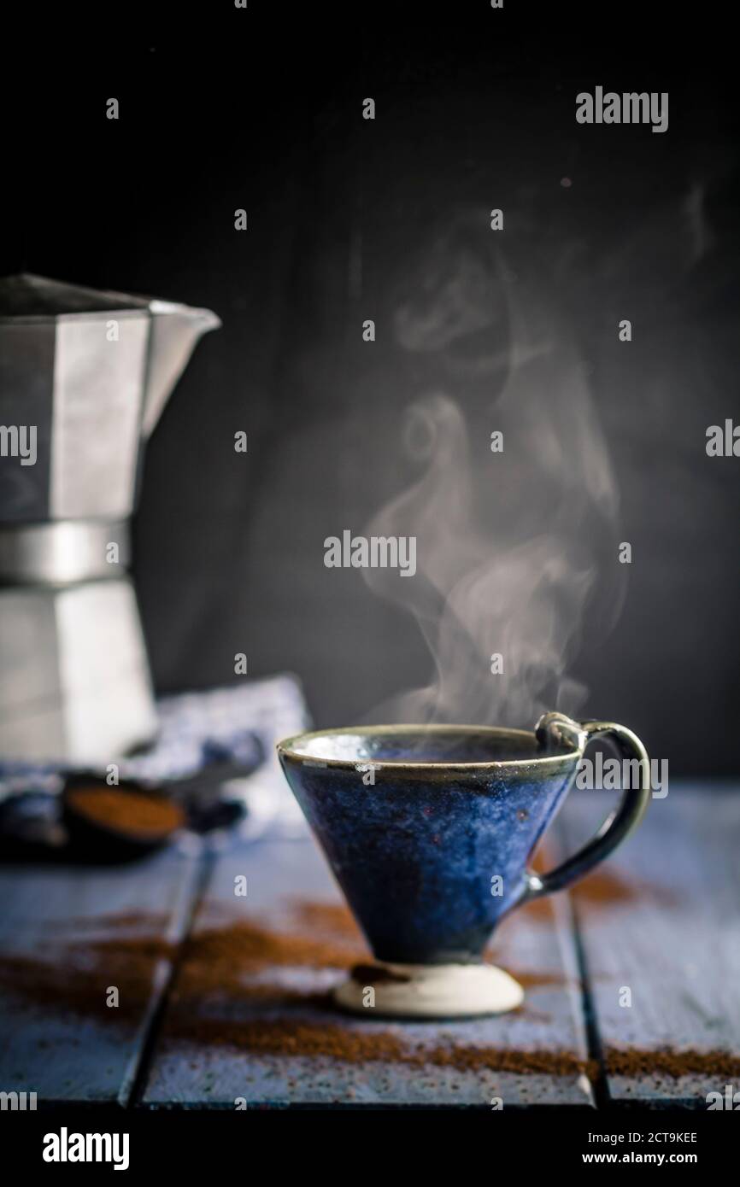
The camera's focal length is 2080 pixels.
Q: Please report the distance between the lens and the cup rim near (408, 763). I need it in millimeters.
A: roughly 554 millimeters
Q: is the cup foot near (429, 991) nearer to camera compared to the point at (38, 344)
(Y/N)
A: Y
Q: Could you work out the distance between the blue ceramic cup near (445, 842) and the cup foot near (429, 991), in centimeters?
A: roughly 5 centimeters
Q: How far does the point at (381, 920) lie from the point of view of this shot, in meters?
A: roughly 0.59 meters
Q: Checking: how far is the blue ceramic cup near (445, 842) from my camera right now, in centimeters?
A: roughly 57 centimeters
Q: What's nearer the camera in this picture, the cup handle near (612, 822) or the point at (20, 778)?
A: the cup handle near (612, 822)
